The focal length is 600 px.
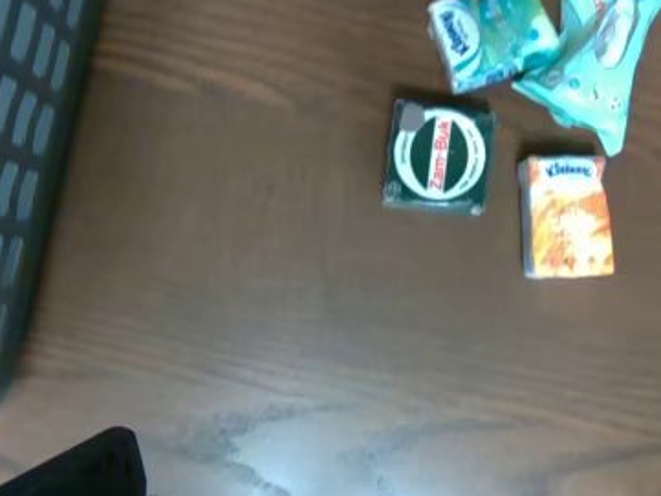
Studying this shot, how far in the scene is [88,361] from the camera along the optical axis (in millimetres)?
386

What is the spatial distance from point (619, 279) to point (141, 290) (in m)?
0.303

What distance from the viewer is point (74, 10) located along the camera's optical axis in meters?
0.347

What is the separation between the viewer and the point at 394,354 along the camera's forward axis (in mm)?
372

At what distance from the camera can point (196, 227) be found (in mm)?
387

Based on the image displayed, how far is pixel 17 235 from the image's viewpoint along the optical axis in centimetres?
33.9

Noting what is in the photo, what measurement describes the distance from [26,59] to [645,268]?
14.53 inches

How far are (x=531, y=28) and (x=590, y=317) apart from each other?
18.5 cm

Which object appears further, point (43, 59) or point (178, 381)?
point (178, 381)

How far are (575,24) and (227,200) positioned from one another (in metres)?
0.245

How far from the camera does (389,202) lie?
35.9 cm

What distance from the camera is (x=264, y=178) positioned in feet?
1.268

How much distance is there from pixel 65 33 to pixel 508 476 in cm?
36.1

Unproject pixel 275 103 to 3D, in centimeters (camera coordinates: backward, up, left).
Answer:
(-39.0, 9.2, 3.3)

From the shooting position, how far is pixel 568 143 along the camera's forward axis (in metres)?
0.374

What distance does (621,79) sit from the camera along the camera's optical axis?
34.2 cm

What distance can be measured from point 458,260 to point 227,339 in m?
0.152

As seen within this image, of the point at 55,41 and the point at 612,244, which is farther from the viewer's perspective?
the point at 612,244

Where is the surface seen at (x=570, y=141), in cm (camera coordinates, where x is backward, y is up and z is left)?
(-37.4, 7.1, -15.8)

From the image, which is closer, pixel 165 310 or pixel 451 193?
pixel 451 193

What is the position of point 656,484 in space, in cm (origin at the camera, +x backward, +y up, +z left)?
(-35.3, -15.3, -21.0)
